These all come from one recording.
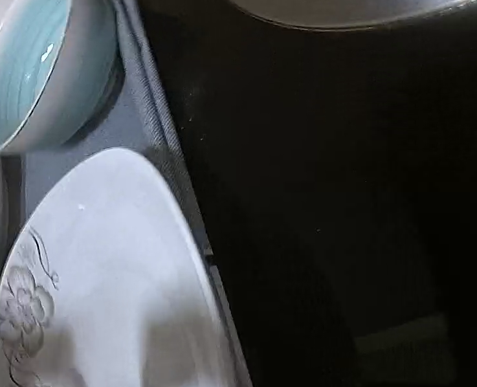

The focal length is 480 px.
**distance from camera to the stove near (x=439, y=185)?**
13.3 cm.

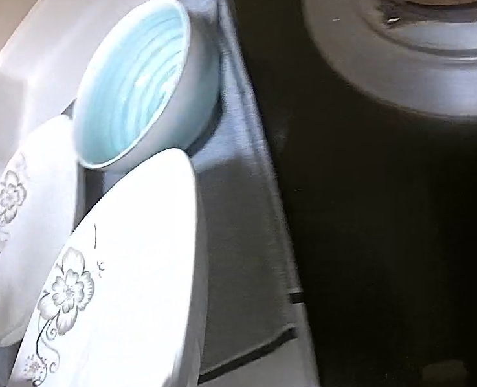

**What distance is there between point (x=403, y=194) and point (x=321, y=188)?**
4.2 cm.

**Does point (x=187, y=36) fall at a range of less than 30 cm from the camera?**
Yes.

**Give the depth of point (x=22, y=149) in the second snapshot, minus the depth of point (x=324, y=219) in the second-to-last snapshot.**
29.1 cm.

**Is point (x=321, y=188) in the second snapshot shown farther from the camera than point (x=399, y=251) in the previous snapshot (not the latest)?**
Yes.

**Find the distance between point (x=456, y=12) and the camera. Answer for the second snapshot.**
18.5 cm.

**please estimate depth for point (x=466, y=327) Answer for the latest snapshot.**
15.8 cm.

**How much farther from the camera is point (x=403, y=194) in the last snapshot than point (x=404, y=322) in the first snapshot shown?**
6.2 cm.

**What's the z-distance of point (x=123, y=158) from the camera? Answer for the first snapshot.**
18.6 cm.

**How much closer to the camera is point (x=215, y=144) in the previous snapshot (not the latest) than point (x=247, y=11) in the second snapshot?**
10.9 cm.

